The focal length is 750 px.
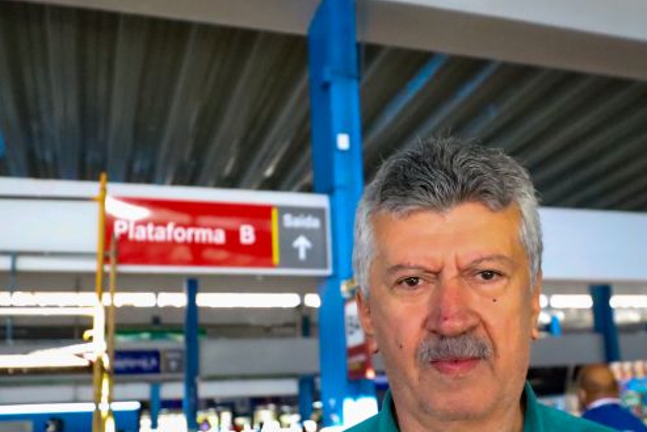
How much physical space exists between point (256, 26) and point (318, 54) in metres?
0.53

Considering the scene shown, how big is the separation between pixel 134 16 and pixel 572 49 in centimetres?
364

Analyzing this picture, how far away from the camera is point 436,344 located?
43.0 inches

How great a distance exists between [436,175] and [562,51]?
17.2 ft

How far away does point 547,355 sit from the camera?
43.1ft

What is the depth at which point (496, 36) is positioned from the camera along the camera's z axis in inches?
224

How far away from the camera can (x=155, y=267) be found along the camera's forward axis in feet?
16.1

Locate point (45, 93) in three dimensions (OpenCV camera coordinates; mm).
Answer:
(-2824, -1240, 7860)

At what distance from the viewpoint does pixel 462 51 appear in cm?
592

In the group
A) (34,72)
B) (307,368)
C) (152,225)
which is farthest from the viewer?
(307,368)

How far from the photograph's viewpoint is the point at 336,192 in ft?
16.9

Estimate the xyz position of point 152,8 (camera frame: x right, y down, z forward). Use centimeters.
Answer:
(-117, -143, 529)

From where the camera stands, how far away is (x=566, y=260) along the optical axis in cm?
652

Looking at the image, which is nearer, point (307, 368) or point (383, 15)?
point (383, 15)

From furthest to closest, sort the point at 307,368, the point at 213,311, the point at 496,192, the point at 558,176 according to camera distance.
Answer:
the point at 213,311, the point at 307,368, the point at 558,176, the point at 496,192

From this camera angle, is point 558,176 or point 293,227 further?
point 558,176

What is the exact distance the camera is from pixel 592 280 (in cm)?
665

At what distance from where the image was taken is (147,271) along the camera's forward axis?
4.93m

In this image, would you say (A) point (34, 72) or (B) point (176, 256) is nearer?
(B) point (176, 256)

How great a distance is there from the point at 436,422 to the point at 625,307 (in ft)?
53.0

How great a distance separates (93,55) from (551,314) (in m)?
11.0

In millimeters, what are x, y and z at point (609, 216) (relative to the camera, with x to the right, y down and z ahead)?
(2672, -1, 6793)

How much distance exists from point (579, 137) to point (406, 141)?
86.9 inches
